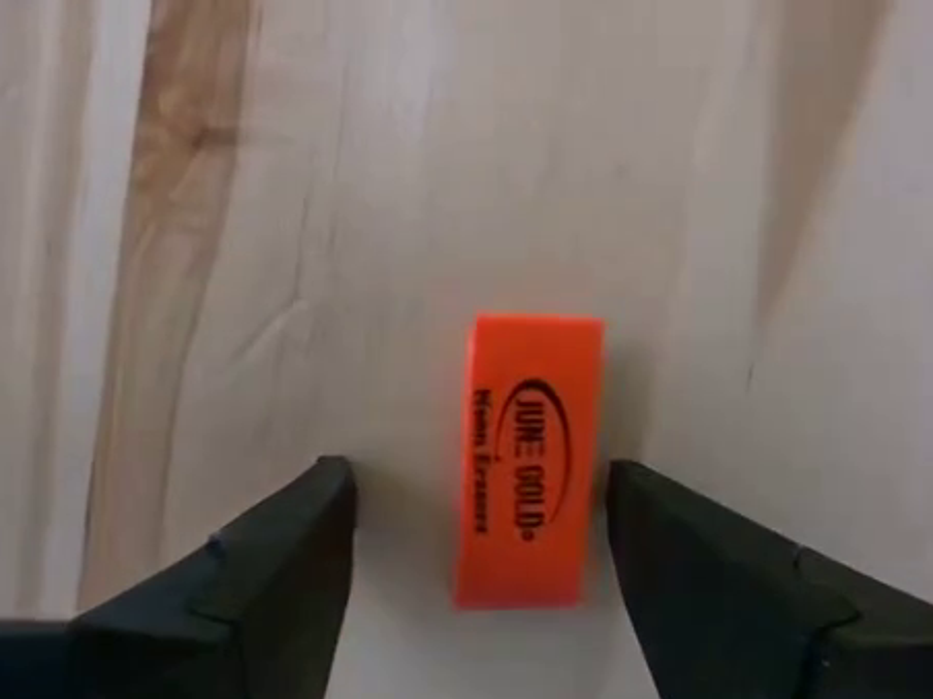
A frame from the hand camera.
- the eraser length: 47 mm
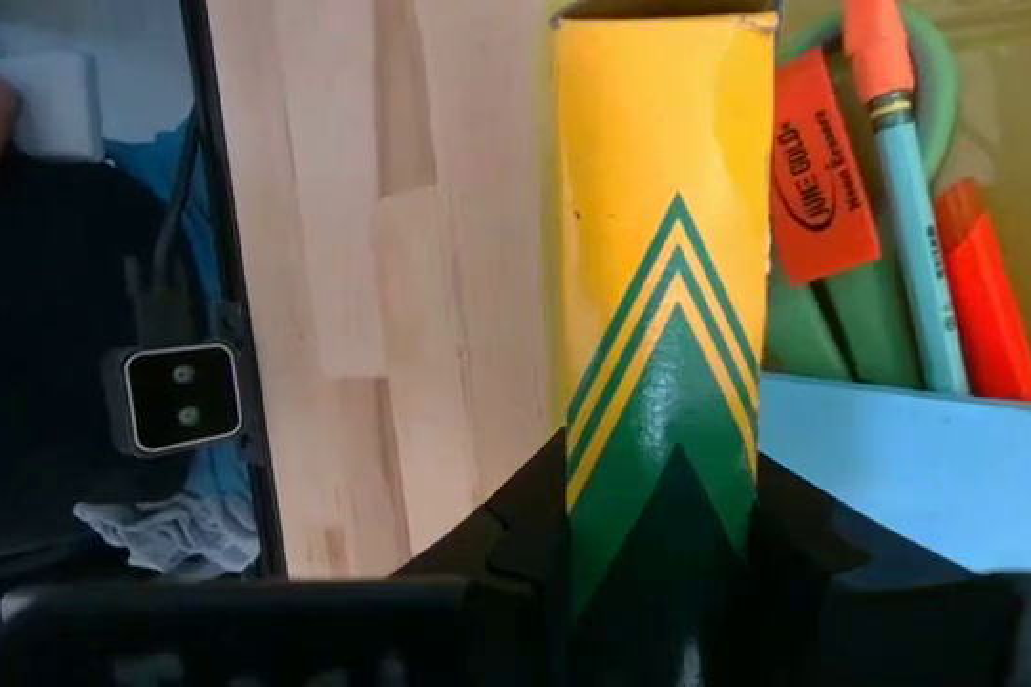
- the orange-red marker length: 45 mm
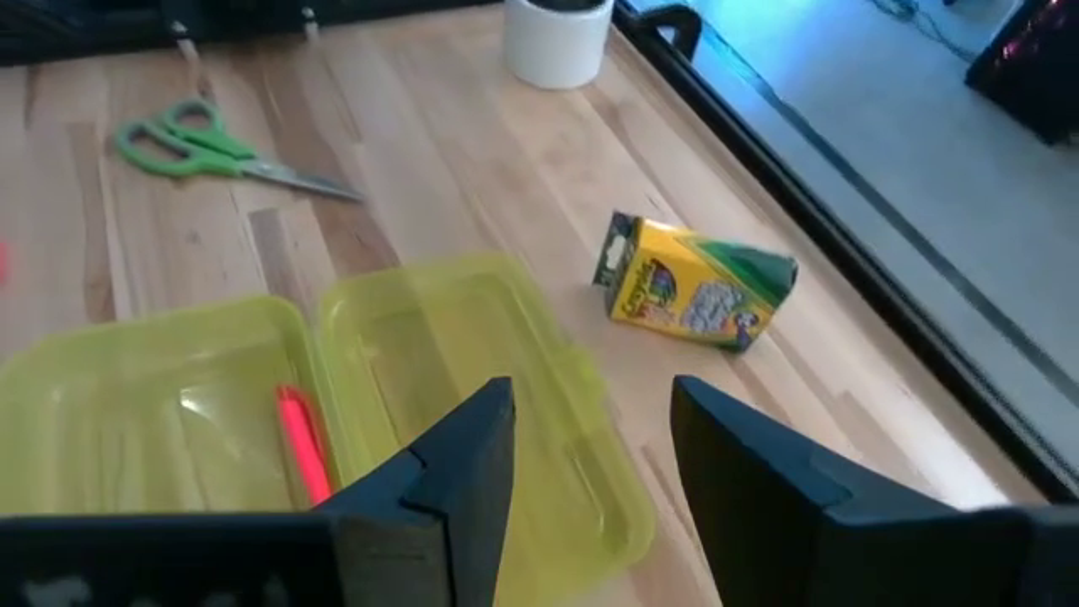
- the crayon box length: 121 mm
